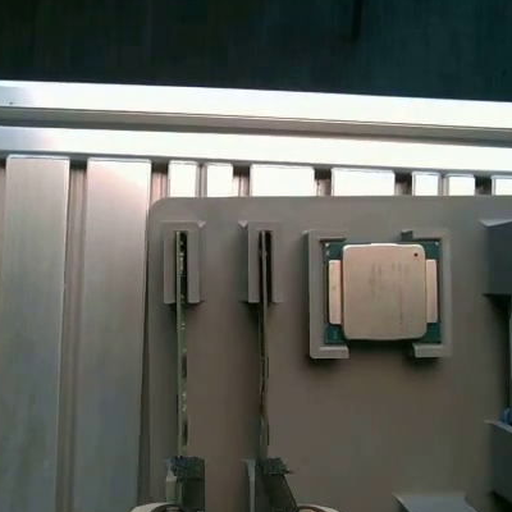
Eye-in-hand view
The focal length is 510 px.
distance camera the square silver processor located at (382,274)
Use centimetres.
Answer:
Estimated at 22.4cm.
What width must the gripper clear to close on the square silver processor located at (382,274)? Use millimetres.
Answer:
Probably around 37mm.
